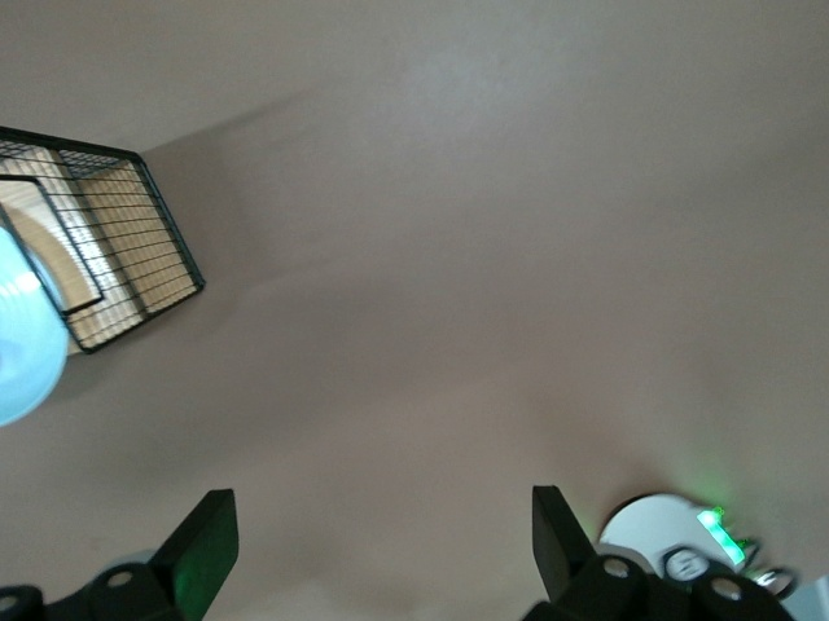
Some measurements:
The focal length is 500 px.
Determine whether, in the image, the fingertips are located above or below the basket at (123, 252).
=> below
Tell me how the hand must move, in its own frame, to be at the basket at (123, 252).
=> 25.0 centimetres to the left; 8.0 centimetres up; 29.6 centimetres forward
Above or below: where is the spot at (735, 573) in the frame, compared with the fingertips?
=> below
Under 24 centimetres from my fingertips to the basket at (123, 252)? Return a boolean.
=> false
